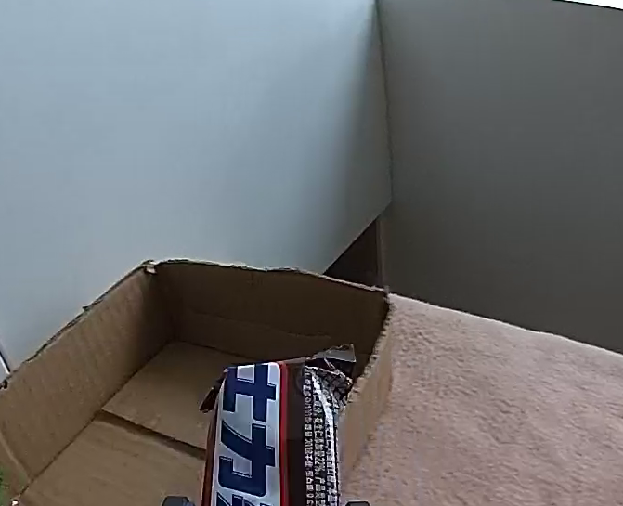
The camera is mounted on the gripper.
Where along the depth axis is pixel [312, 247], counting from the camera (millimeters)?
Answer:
660
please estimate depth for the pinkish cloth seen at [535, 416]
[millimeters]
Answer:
287
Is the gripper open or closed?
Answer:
Open, fingers apart
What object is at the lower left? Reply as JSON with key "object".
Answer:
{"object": "open cardboard box"}
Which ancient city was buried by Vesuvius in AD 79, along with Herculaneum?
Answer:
Pompeii was buried by the eruption of Vesuvius in AD 79.
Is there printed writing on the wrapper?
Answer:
Yes, there is.
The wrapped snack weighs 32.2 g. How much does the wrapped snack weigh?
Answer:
The wrapped snack weighs 32.2 g.
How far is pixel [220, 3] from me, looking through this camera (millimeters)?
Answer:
456
